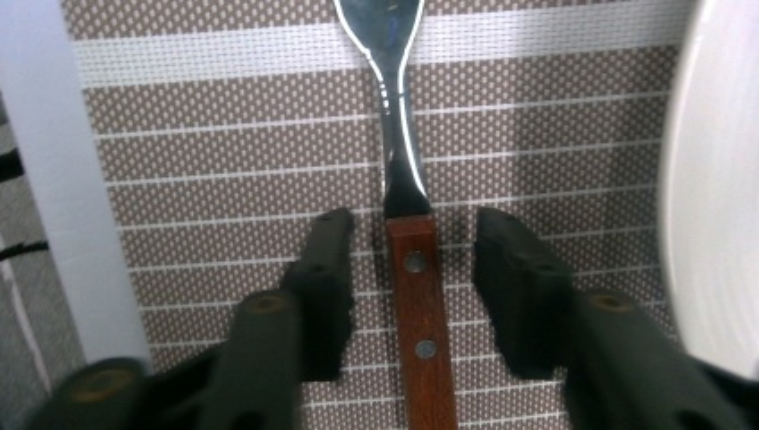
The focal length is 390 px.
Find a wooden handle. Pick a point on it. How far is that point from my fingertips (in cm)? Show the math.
Where the fingertips would meet: at (409, 237), depth ≈ 11.2 cm
Wooden handle: at (412, 233), depth ≈ 8.7 cm
Ahead = object depth − fingertip depth = 8.7 − 11.2 = -2.5 cm
Right of the fingertips ≈ -0.1 cm
Down from the fingertips ≈ -0.2 cm
Straight-line distance = √(ahead² + right² + down²) = √((-2.5)² + (-0.1)² + (-0.2)²) = 2.5 cm
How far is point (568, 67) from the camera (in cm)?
10.2
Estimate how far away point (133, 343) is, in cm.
12.2
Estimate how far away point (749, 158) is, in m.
0.087
